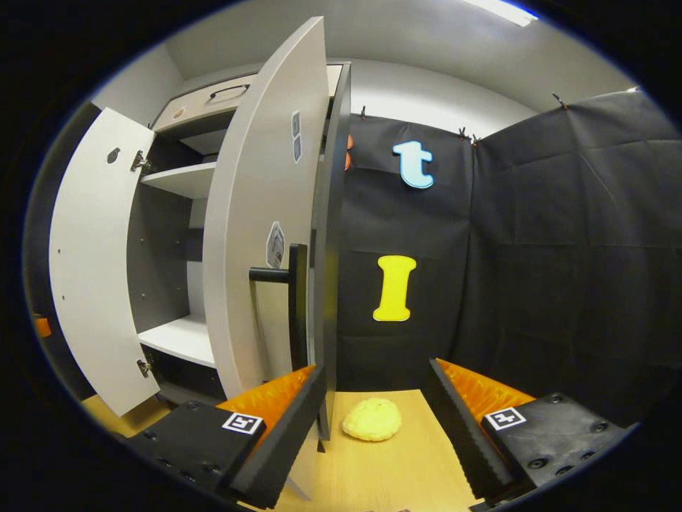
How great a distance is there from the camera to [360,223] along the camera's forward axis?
0.939 meters

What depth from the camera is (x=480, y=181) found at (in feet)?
2.926

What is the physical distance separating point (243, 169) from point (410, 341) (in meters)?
1.042

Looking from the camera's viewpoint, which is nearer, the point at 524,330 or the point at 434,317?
the point at 524,330

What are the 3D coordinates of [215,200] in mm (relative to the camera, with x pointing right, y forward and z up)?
(-67, 107, 33)

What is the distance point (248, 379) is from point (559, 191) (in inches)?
36.94

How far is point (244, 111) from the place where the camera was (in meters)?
0.107

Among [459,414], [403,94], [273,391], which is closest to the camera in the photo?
[459,414]

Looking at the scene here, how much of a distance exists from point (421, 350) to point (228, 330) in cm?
105.9

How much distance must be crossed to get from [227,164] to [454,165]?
1.146 meters

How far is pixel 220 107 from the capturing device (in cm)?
37.4

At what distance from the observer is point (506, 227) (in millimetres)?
741

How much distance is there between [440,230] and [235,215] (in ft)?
3.206

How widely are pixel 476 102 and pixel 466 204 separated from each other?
100.0cm

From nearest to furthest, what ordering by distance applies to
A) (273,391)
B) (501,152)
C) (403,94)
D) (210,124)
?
(273,391) → (210,124) → (501,152) → (403,94)

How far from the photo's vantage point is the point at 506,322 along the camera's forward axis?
0.693 m

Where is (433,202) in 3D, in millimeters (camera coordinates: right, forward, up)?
(406, 952, 271)

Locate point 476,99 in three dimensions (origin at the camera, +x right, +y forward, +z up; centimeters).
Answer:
(89.4, 106.7, 127.7)

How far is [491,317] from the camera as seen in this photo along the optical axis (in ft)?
2.522

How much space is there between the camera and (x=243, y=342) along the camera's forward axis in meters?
0.123

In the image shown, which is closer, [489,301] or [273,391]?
[273,391]

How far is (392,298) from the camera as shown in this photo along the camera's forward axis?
95.0 centimetres

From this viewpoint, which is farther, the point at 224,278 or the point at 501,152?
the point at 501,152
